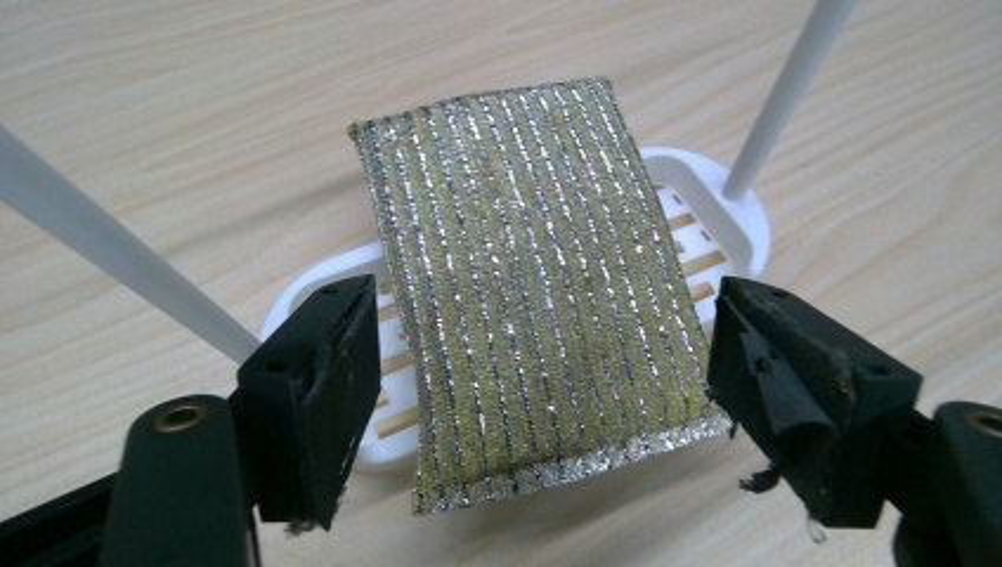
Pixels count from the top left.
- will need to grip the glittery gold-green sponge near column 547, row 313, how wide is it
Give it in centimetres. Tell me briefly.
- It measures about 8.0 cm.
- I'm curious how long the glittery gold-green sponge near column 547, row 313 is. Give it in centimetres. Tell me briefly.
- Somewhere around 12.0 cm.
